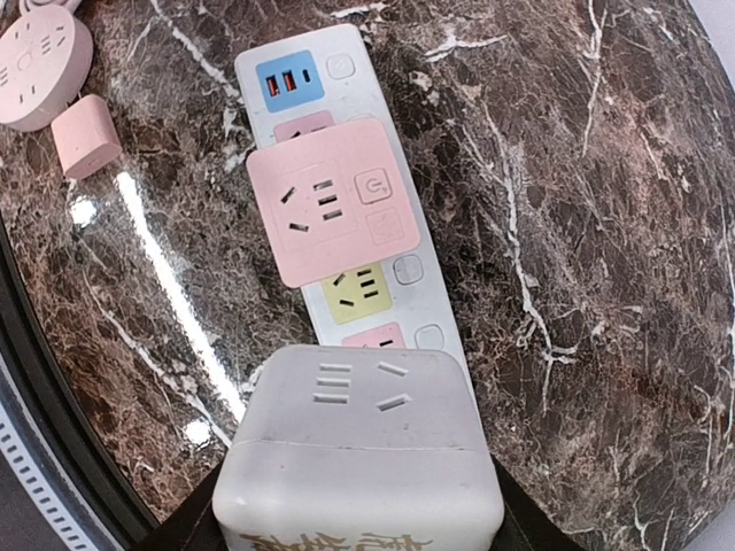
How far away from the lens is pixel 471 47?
24.1 centimetres

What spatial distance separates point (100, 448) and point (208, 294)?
6.25 inches

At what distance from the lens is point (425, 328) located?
22.1 centimetres

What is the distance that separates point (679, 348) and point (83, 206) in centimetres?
50.2

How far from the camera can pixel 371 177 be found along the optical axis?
153mm

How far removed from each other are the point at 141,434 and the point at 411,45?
0.34m

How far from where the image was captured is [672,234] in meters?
0.26

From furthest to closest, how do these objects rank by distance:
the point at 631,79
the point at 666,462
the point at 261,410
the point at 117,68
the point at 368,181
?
the point at 666,462, the point at 631,79, the point at 117,68, the point at 368,181, the point at 261,410

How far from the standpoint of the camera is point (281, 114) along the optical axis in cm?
20.7

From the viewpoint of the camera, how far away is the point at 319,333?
217 mm

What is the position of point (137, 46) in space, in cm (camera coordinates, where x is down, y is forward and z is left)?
(-16.9, 22.4, 16.1)

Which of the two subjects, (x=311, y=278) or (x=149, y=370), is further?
(x=149, y=370)

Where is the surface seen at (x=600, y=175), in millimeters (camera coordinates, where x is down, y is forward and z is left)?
(-77, 254, -185)

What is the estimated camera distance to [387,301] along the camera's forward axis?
0.22 m

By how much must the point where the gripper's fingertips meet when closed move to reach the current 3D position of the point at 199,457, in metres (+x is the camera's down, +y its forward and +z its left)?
(0.077, 0.152, 0.113)

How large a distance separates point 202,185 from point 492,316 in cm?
20.9

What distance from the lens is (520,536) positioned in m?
0.07

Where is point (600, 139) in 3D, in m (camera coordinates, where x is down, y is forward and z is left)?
(-0.106, 0.253, -0.188)

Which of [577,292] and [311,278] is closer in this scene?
[311,278]

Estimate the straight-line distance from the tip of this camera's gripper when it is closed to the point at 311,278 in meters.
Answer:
0.08

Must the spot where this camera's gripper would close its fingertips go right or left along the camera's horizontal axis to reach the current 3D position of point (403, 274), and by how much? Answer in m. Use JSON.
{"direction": "right", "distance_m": 0.026}

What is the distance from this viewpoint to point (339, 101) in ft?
0.68

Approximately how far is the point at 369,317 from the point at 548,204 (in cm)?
15.2

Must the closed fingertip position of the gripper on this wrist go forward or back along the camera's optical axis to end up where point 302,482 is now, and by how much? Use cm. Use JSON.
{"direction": "back", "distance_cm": 3.0}

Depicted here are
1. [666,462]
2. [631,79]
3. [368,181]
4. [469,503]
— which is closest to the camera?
[469,503]

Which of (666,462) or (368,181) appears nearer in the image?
(368,181)

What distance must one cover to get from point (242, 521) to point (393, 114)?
0.786 ft
